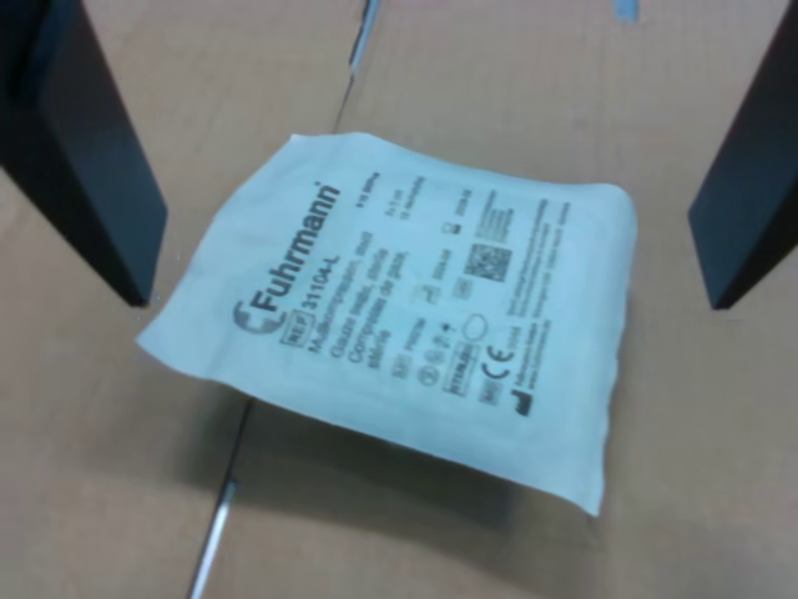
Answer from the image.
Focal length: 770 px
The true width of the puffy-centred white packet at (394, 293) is 9.1 cm.
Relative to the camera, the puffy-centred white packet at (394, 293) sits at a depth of 15.4 cm.
